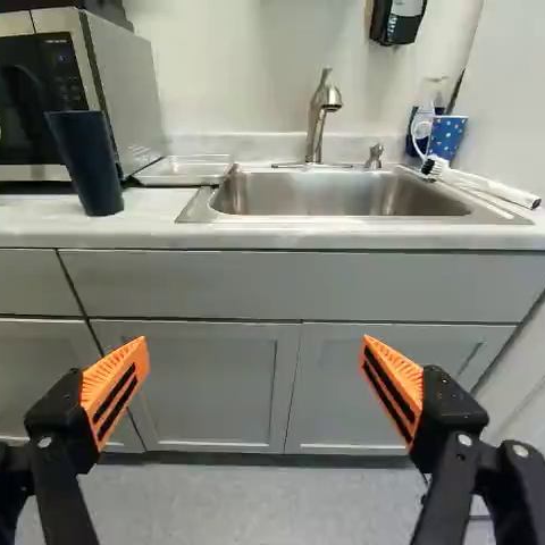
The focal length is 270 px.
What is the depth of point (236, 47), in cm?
73.9
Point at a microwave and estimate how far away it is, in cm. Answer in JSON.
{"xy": [51, 59], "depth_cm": 44.7}
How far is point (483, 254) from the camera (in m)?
0.429
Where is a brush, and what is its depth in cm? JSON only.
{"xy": [437, 169], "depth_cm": 63.3}
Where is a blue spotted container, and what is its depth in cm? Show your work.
Pixel: (450, 127)
Endpoints: (431, 133), (462, 139)
Span in pixels = √((462 - 431)² + (139 - 133)²) = 32 px
Real span ≈ 8.3 cm
Distance = focal length × real span / span in pixels = 270 × 8.3 / 32 = 70.0 cm
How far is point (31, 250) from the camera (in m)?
0.448
